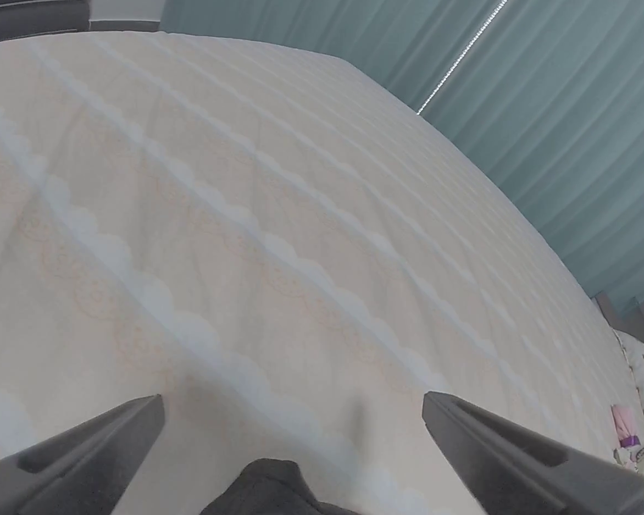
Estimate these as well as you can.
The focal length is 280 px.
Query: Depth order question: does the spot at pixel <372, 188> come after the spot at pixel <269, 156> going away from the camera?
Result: yes
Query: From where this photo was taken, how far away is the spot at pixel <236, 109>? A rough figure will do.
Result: The camera is 26 centimetres from the spot at pixel <236, 109>.
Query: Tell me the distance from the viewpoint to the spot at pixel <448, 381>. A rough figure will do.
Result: Around 18 centimetres.
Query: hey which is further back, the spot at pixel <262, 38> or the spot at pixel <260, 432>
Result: The spot at pixel <262, 38> is further.
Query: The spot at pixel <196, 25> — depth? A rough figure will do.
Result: Close to 135 centimetres.
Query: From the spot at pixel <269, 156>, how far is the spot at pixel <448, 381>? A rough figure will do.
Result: Roughly 23 centimetres in a straight line.
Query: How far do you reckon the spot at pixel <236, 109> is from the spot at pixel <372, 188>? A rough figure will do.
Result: roughly 16 centimetres
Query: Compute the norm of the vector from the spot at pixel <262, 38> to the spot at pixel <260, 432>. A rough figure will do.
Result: Roughly 173 centimetres.
